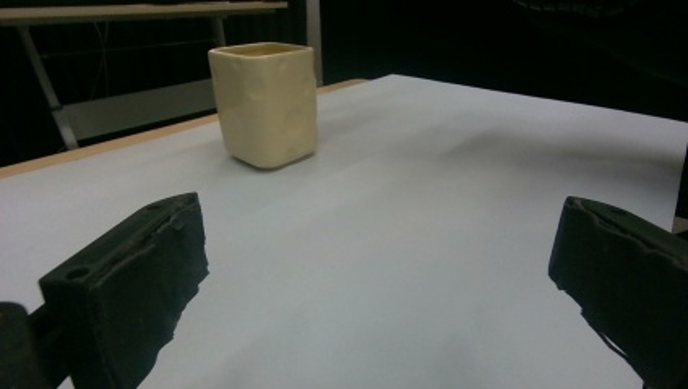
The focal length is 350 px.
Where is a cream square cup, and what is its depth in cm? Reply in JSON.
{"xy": [262, 72], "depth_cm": 31.1}
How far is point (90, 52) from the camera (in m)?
1.643
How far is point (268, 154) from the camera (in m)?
0.351
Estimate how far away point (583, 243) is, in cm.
7.9
